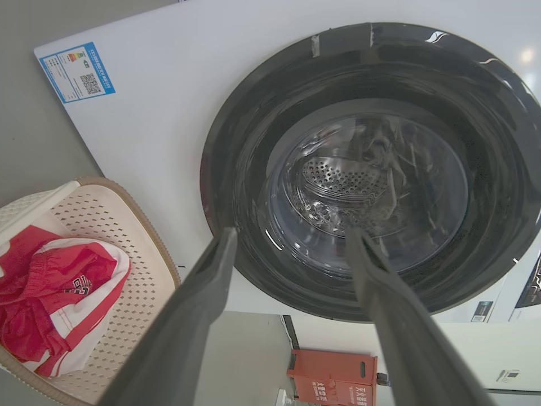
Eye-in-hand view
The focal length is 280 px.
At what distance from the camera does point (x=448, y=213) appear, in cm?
~40.9 cm.
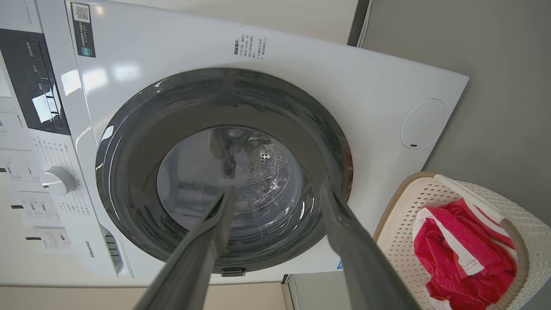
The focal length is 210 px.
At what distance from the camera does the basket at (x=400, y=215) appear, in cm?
~45.7 cm.
